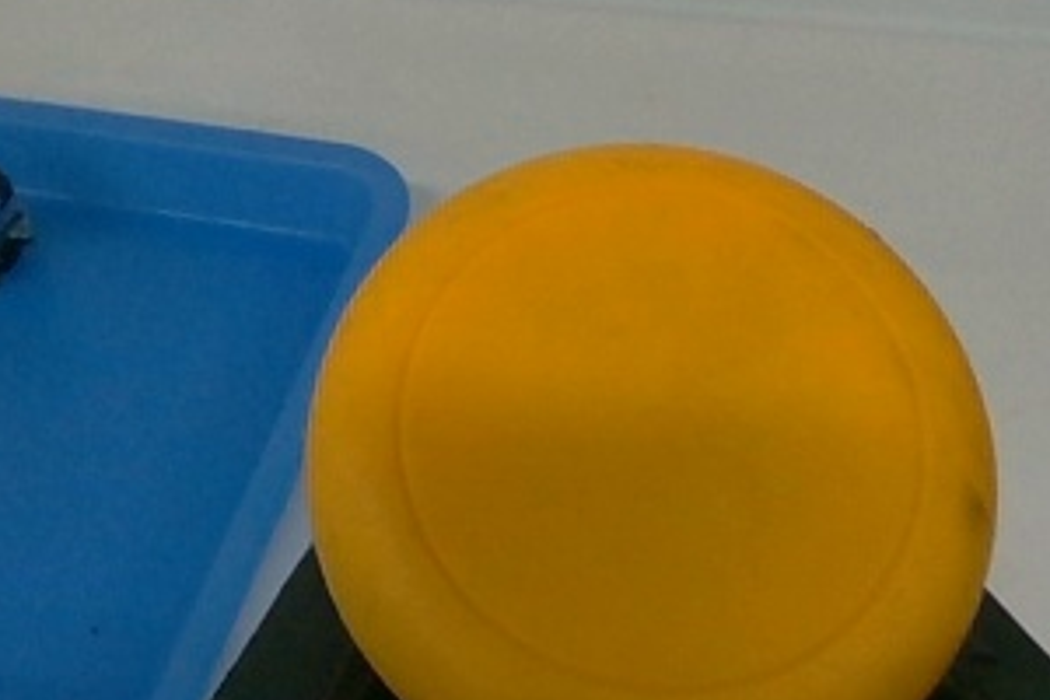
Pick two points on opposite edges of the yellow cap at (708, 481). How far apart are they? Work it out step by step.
Real size: about 3.6 cm
Opposite edges: (309, 481), (992, 481)
Apparent size = 992 - 309 = 683 px
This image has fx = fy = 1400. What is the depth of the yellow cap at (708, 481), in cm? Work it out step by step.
Distance from the camera = focal length * real size / apparent size = 1400 * 3.6 / 683 = 7.4 cm
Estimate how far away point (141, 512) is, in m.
0.443
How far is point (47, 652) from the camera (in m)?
0.409
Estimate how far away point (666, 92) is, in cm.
58.1
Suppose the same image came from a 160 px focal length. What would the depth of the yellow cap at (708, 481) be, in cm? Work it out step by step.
Distance from the camera = focal length * real size / apparent size = 160 * 3.6 / 683 = 0.8 cm
